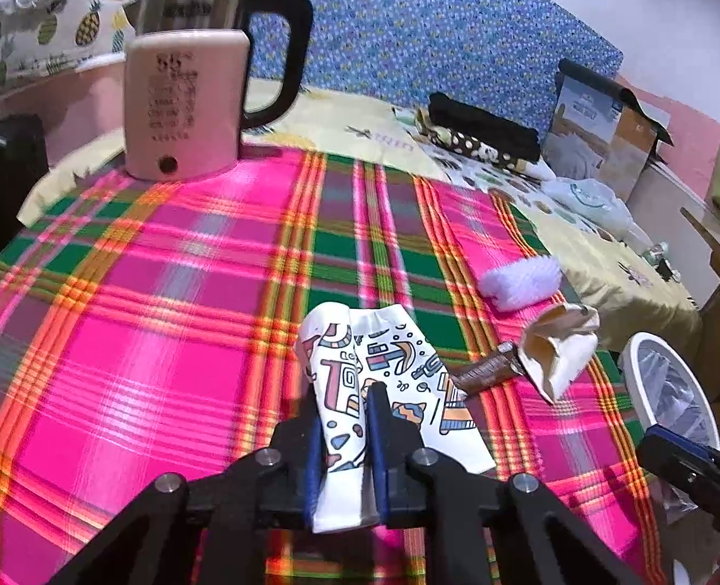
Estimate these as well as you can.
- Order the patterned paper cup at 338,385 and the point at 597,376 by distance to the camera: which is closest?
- The patterned paper cup at 338,385.
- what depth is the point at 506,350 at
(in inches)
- About 8.5 inches.
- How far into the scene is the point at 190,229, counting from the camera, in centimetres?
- About 23.7 centimetres.
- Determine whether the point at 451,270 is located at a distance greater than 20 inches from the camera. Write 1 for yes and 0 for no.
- 0
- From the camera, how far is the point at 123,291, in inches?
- About 6.9 inches.
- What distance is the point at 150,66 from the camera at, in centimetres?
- About 20.3 centimetres.
